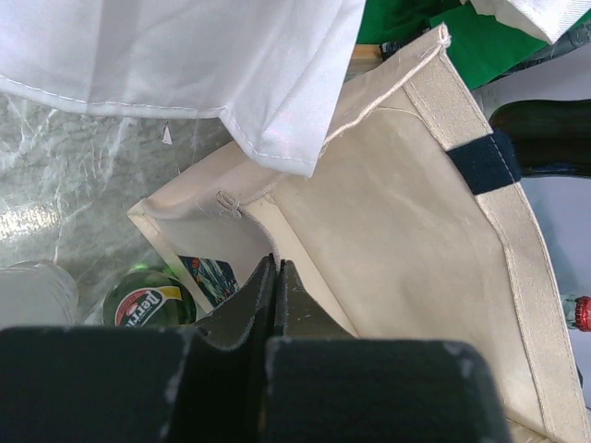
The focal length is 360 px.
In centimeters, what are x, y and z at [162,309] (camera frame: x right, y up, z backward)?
(-8.3, -5.4, -22.7)

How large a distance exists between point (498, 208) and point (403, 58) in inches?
4.54

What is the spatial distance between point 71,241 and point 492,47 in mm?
421

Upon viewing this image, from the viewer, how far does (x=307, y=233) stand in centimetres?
38.6

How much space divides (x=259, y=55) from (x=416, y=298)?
11.77 inches

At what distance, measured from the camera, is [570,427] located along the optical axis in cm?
27.0

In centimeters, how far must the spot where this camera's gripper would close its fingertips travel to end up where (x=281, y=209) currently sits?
24.3

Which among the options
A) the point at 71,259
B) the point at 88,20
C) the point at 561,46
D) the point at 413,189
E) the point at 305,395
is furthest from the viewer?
the point at 561,46

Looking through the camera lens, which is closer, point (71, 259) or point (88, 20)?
point (88, 20)

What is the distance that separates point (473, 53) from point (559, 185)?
0.434 meters

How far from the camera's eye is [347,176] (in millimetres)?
307

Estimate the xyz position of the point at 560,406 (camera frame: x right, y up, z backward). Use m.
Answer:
(0.200, -0.137, -0.269)

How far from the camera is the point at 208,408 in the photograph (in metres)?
0.046

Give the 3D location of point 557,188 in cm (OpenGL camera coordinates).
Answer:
(47.4, 6.3, -64.4)

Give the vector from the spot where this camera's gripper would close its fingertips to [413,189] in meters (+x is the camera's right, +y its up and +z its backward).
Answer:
(0.095, 0.043, -0.122)

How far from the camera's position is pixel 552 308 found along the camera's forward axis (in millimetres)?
250

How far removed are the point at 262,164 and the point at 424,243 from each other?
8.66 inches

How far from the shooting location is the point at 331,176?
0.318m

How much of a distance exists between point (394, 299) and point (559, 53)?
0.970 ft

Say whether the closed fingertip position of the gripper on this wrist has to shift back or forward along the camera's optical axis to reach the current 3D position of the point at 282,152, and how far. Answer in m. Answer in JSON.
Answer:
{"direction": "back", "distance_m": 0.040}

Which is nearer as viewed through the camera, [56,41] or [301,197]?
[56,41]

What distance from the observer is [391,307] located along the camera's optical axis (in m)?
0.368

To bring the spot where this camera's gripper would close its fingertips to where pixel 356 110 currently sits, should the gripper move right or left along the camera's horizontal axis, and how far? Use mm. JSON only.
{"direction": "right", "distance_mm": 38}

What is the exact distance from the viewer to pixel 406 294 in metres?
0.346

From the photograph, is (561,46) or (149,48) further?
(561,46)

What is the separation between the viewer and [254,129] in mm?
107

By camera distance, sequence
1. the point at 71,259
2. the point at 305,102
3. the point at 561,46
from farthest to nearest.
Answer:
the point at 561,46 > the point at 71,259 > the point at 305,102
